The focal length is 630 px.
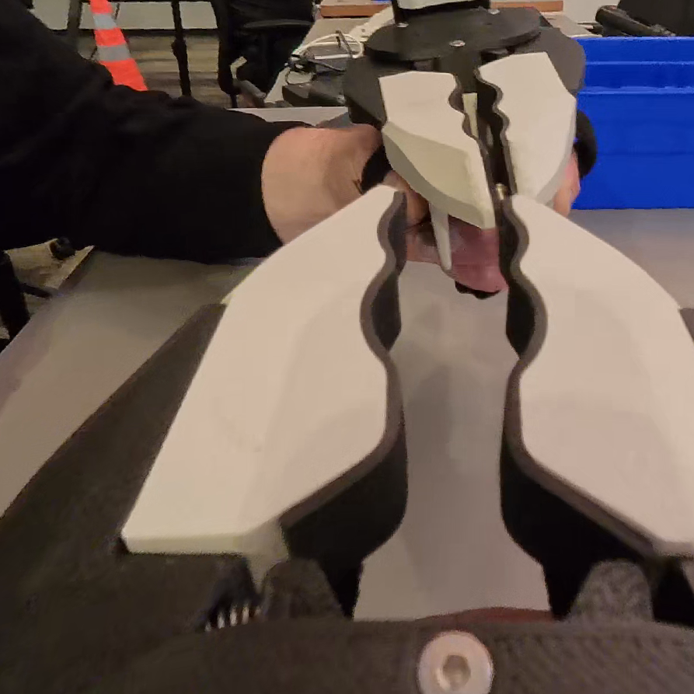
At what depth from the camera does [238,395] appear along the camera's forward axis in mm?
85

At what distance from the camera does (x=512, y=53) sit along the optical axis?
0.221 meters

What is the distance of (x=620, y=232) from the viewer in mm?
445

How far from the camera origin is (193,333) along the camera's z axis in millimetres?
95

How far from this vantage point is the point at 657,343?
83 mm

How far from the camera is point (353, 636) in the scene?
5.8 centimetres

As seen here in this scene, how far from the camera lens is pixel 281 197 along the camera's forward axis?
1.236 ft

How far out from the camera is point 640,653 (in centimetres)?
5.4

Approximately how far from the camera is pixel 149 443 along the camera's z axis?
81mm
